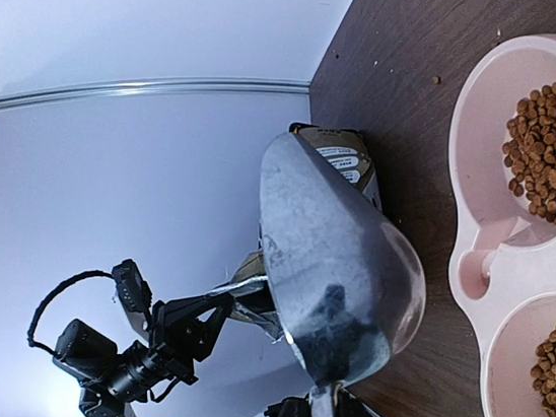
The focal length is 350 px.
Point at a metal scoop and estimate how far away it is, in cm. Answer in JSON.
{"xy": [348, 291], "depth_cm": 8.3}
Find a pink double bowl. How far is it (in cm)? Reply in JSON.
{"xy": [522, 271], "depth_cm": 17.9}
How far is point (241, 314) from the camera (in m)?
0.377
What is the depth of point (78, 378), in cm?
32.5
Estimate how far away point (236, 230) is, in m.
0.789
